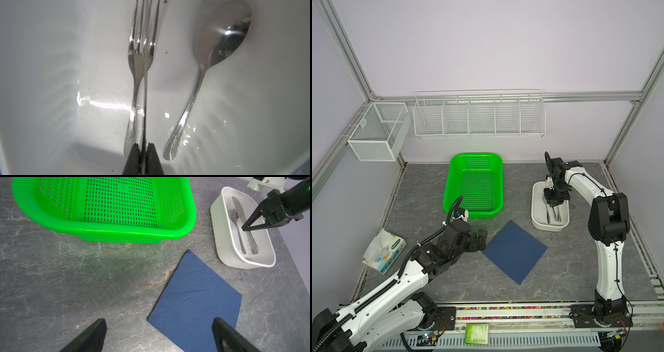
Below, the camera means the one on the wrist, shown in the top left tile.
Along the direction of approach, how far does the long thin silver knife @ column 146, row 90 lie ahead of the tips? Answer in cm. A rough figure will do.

4 centimetres

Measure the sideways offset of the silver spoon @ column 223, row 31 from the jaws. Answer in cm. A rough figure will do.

6 centimetres to the right

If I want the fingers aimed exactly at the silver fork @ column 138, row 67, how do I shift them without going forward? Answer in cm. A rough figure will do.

0 centimetres to the left; 5 centimetres up

